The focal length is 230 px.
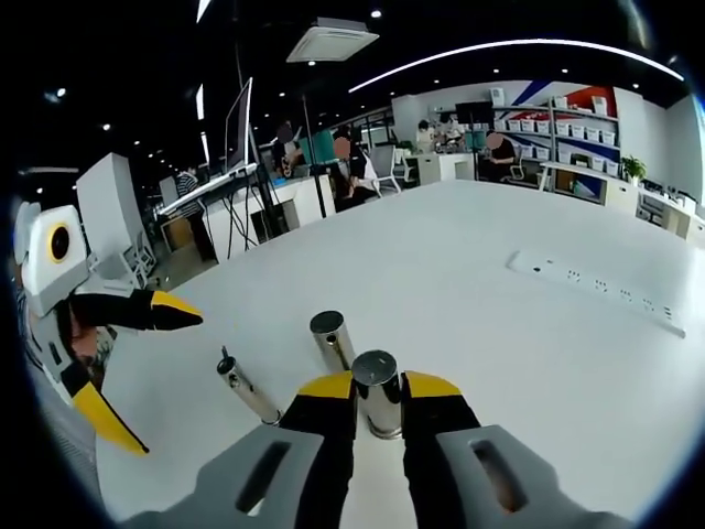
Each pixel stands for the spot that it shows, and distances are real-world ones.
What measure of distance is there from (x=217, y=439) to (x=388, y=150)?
2.71 m

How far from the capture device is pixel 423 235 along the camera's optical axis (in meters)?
0.38

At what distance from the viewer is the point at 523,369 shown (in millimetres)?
131

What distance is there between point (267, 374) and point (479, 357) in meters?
0.17

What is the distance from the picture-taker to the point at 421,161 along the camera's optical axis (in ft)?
10.37

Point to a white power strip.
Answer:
(595, 282)

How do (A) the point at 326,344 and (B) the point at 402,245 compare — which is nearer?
(A) the point at 326,344

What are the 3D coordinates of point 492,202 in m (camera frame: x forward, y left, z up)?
(0.517, -0.321, 0.172)

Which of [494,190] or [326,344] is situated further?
[494,190]

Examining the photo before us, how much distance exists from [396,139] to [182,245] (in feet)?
18.25

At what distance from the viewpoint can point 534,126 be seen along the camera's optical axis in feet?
10.17

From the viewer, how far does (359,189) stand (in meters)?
2.28

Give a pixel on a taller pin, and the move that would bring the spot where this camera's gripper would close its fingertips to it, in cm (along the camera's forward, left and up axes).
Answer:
(332, 336), offset (-0.7, 2.3, 2.6)

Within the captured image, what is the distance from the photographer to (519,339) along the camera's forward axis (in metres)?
0.16

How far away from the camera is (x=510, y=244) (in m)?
0.30

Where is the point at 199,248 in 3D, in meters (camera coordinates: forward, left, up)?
(2.966, 2.630, 0.329)

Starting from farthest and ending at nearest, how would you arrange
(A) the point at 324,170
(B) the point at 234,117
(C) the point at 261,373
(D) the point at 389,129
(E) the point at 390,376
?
(D) the point at 389,129, (A) the point at 324,170, (B) the point at 234,117, (C) the point at 261,373, (E) the point at 390,376

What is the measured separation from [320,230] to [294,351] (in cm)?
32.9

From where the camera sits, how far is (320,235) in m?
0.46
